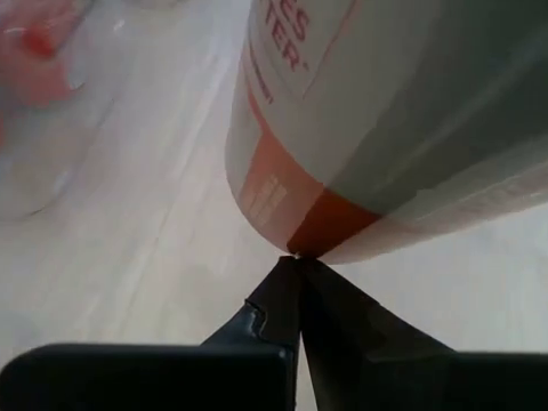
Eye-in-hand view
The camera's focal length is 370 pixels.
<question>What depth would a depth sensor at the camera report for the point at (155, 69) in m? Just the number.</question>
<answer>0.269</answer>
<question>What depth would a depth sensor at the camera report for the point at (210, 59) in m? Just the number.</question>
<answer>0.283</answer>
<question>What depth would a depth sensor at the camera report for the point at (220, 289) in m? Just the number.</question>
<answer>0.195</answer>
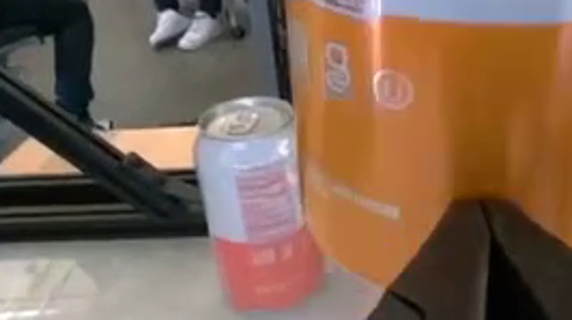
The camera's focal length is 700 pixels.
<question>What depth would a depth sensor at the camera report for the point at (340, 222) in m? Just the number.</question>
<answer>0.126</answer>
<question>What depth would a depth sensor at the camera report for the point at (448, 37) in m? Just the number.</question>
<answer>0.101</answer>
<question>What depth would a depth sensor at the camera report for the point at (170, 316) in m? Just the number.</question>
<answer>0.465</answer>
